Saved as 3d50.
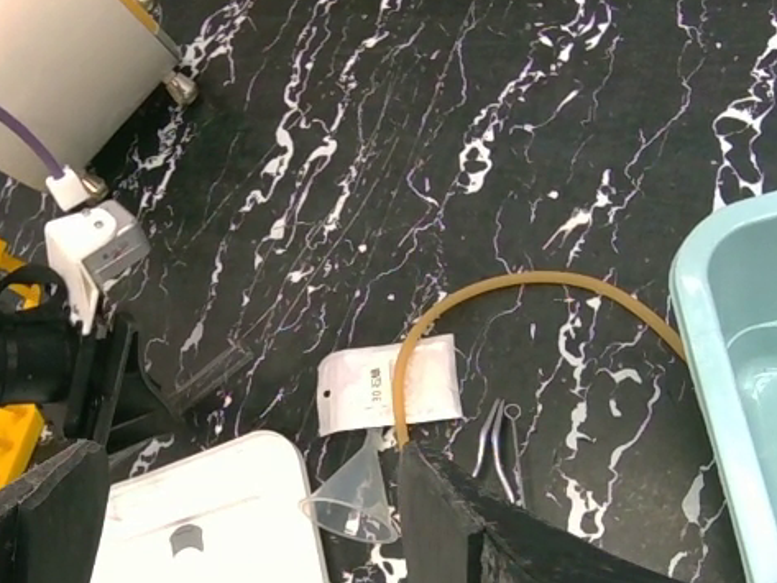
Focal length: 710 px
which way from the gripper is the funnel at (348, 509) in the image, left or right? Right
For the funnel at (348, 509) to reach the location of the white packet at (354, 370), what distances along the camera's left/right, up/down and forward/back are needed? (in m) Right by 0.005 meters, up by 0.091 meters, forward by 0.020 meters
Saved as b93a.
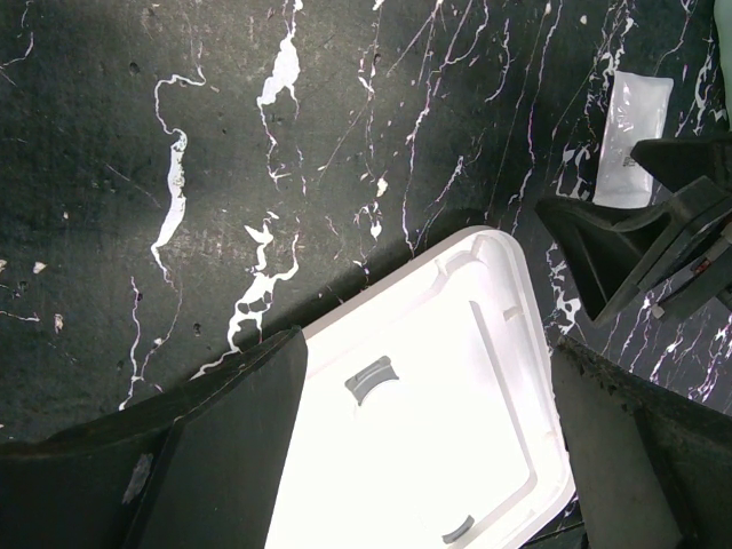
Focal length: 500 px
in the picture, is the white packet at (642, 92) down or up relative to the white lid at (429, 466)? Up
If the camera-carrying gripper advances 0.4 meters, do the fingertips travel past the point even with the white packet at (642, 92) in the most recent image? Yes
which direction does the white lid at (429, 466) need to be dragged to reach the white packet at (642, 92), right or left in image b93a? Right
